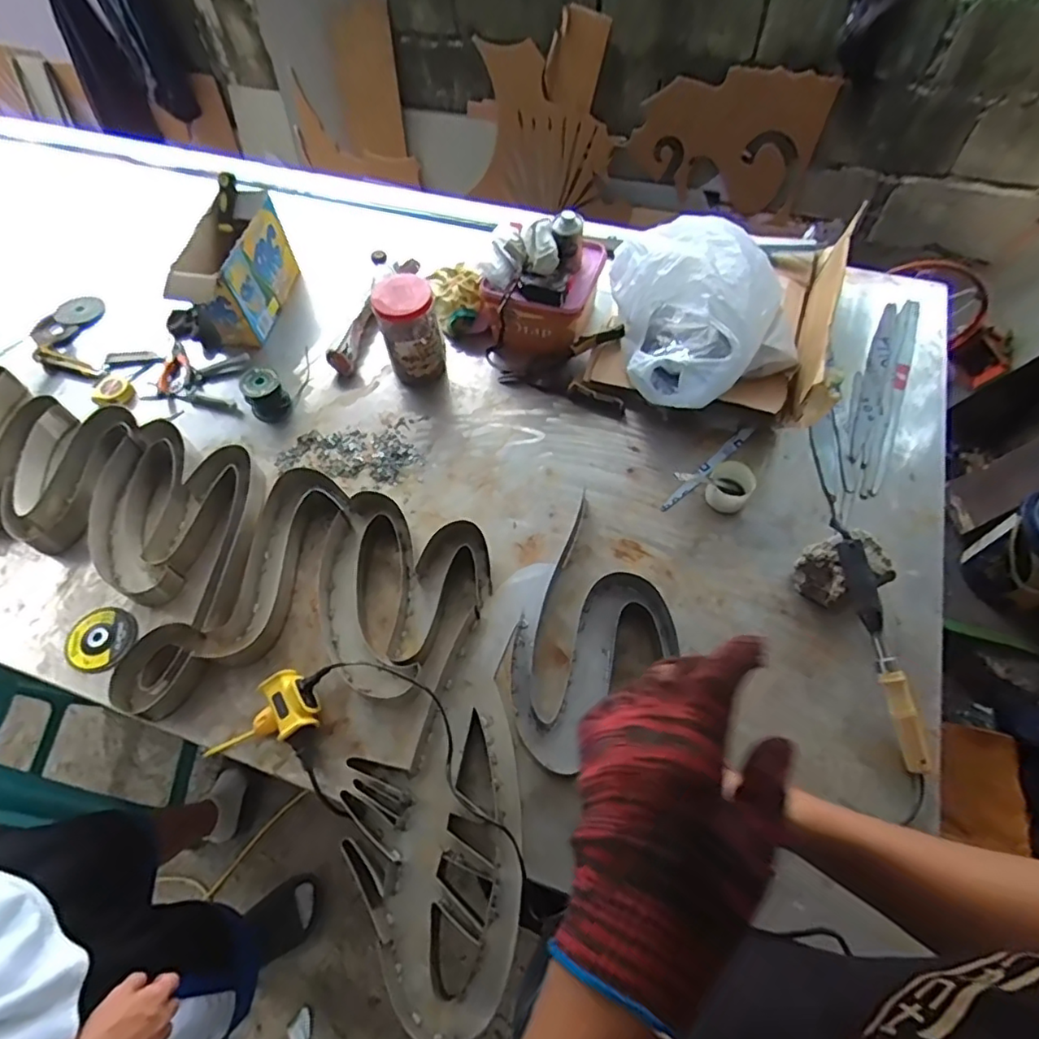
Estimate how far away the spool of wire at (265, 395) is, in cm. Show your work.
Edges: (250, 369), (281, 421)
Physical size ≈ 10.8 cm
Apparent size = √((281 − 250)² + (421 − 369)²) = 61 px
Focal length ≈ 590 px
Distance = focal length × physical size ÷ apparent size = 590 × 10.8 ÷ 61 = 104.5 cm
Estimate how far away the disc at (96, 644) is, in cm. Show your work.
Edges: (65, 639), (136, 639)
Physical size ≈ 10.6 cm
Apparent size = 136 − 65 = 71 px
Distance = focal length × physical size ÷ apparent size = 590 × 10.6 ÷ 71 = 88.1 cm
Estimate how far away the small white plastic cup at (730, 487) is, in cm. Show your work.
Edges: (743, 463), (715, 511)
Physical size ≈ 8.8 cm
Apparent size = √((743 − 715)² + (511 − 463)²) = 56 px
Distance = focal length × physical size ÷ apparent size = 590 × 8.8 ÷ 56 = 92.7 cm
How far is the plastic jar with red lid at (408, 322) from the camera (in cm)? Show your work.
Edges: (393, 273), (431, 383)
Physical size ≈ 20.6 cm
Apparent size = √((431 − 393)² + (383 − 273)²) = 116 px
Distance = focal length × physical size ÷ apparent size = 590 × 20.6 ÷ 116 = 104.8 cm
